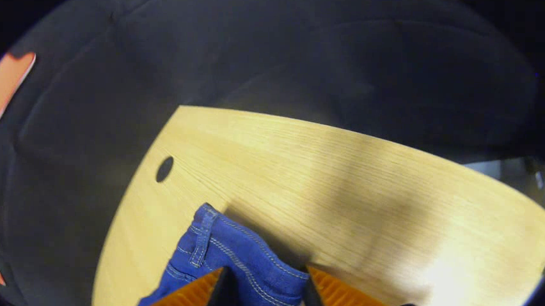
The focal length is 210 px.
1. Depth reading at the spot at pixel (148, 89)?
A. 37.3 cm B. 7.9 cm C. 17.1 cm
A
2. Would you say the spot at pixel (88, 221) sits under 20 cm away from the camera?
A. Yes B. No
B
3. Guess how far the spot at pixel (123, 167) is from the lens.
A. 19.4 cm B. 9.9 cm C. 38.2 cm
C
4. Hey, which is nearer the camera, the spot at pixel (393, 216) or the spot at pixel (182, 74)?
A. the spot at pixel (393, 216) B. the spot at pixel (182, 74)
A
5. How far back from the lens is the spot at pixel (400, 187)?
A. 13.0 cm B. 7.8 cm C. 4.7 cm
A
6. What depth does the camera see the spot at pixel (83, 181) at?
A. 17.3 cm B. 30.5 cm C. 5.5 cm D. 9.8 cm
B
